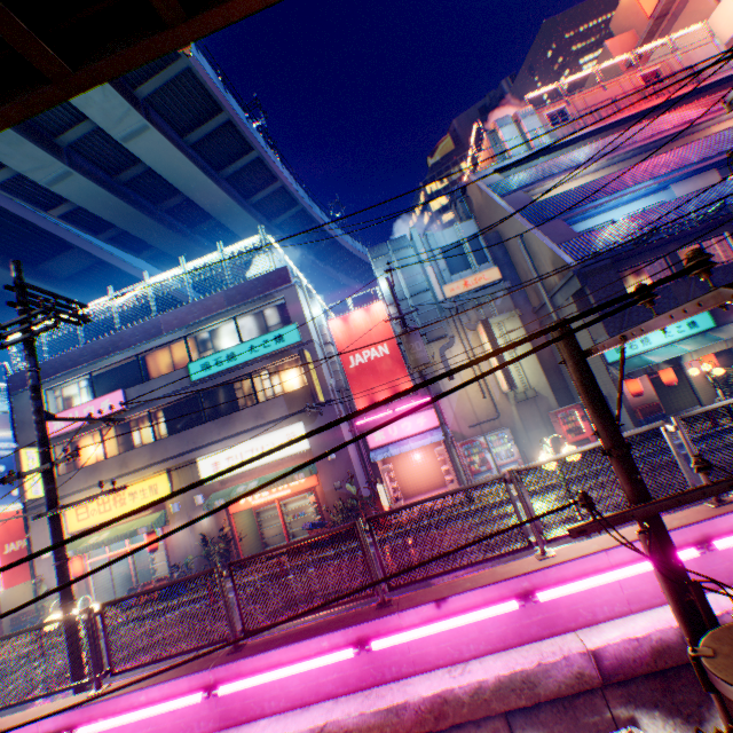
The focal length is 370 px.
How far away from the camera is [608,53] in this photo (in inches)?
1281

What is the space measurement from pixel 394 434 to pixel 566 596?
525 inches

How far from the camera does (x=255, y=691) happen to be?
17.7 feet

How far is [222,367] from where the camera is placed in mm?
17672

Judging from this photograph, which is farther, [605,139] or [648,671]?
[605,139]

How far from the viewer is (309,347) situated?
17266 mm

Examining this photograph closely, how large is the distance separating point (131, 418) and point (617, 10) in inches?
2015

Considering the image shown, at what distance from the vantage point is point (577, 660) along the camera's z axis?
4422 millimetres

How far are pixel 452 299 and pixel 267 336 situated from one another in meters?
9.13

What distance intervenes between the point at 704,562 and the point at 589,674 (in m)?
2.14

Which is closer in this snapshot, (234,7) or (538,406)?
(234,7)

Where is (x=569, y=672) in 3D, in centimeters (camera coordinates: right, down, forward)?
(245, 369, 441)

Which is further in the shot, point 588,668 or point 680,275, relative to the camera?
point 588,668

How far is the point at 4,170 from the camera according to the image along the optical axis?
20.8m

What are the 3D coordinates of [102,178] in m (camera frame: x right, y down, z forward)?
(-16.42, -11.72, 22.80)

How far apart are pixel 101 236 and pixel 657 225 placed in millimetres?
34967

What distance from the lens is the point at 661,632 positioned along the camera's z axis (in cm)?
434

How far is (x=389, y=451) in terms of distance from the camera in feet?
57.8

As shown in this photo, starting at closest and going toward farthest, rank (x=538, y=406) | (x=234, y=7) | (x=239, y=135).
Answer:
(x=234, y=7)
(x=538, y=406)
(x=239, y=135)

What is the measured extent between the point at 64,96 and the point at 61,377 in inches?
730

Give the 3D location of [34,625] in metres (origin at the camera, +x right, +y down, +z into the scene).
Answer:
(-5.94, 4.65, 6.57)

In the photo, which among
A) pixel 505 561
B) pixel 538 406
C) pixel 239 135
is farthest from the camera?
pixel 239 135

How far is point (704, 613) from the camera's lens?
3125mm
